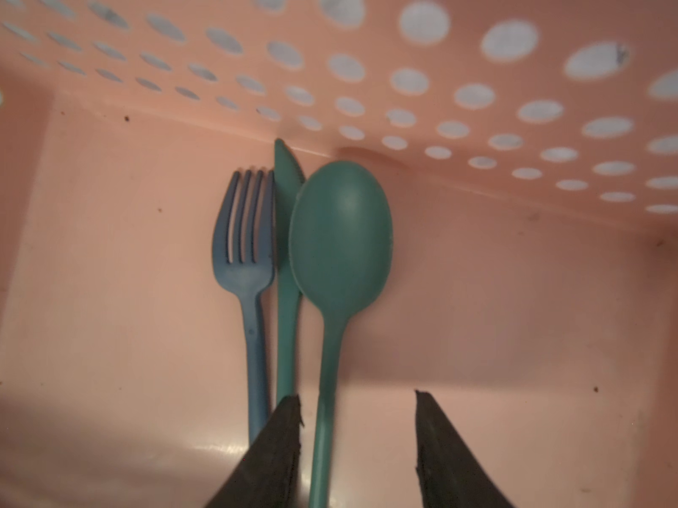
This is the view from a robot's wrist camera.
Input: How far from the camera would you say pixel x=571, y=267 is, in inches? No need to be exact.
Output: Depth: 4 in.
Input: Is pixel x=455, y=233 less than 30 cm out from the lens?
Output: Yes
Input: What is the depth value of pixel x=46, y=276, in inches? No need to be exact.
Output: Approximately 5 in.
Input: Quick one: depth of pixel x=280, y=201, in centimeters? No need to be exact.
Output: The depth is 11 cm.
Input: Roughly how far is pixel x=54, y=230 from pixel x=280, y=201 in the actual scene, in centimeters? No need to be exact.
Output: They're about 10 cm apart.
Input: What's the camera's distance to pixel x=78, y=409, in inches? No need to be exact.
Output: Roughly 5 in from the viewpoint.
